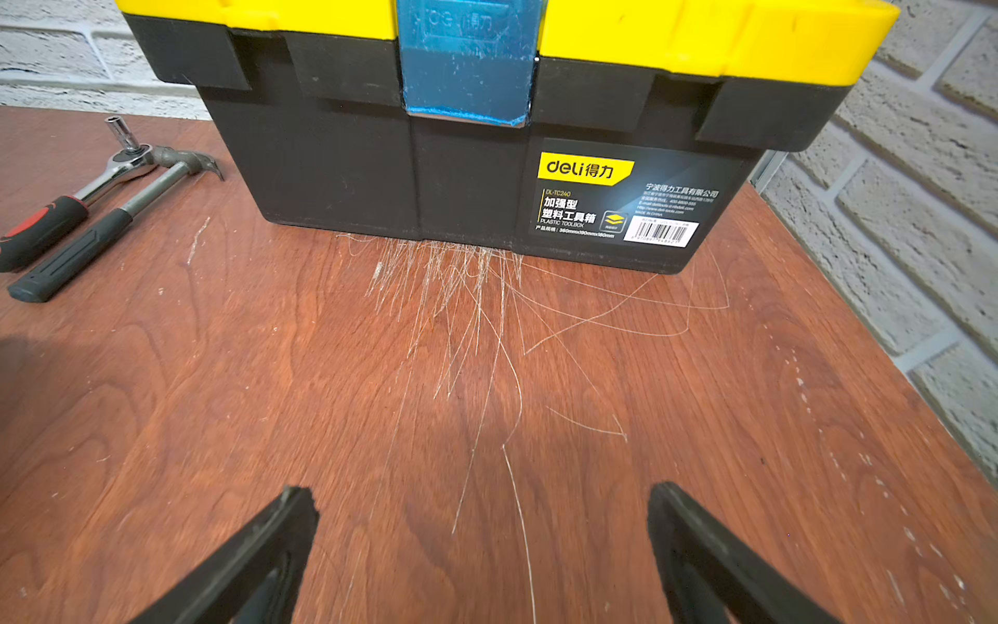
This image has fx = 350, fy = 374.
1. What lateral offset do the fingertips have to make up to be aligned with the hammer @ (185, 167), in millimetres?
Best guess: 258 mm left.
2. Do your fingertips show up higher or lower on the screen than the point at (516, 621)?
In the frame, the fingertips appear higher than the point at (516, 621).
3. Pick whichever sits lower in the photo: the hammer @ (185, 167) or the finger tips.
The finger tips are lower in the photo.
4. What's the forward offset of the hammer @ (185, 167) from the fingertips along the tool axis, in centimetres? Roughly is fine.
It's 25 cm.
